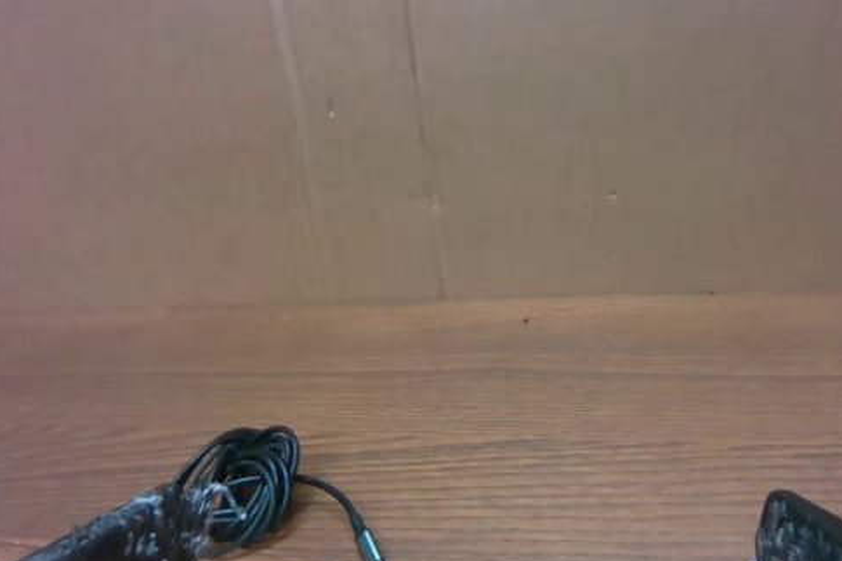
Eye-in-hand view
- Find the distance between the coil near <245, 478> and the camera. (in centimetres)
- 34.9 cm.
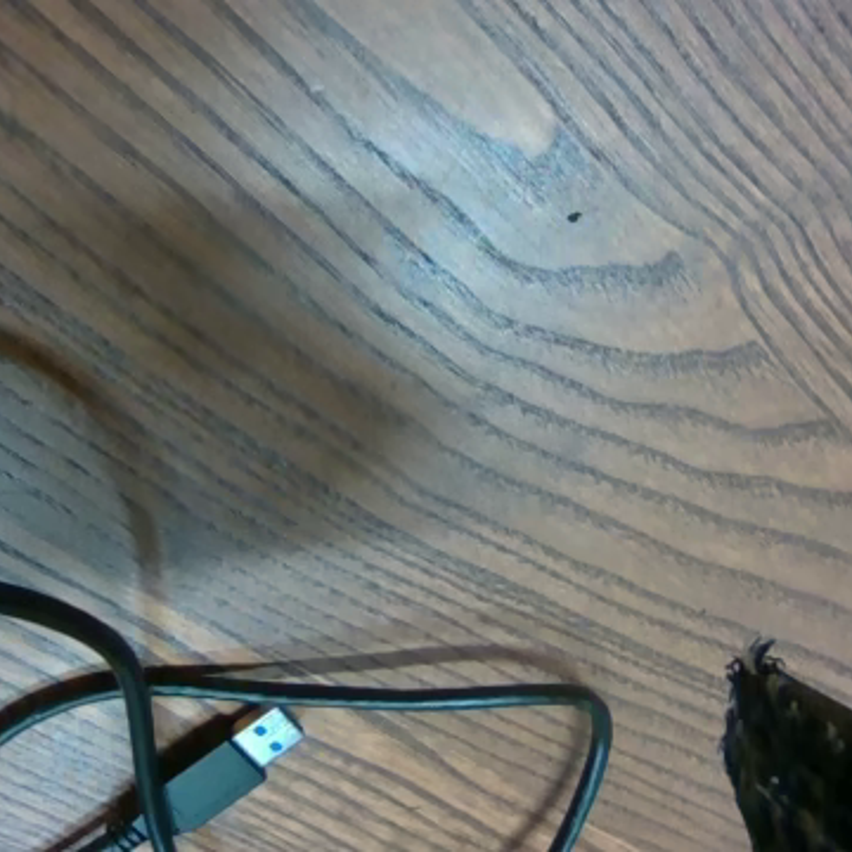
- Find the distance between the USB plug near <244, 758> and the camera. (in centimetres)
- 17.1 cm.
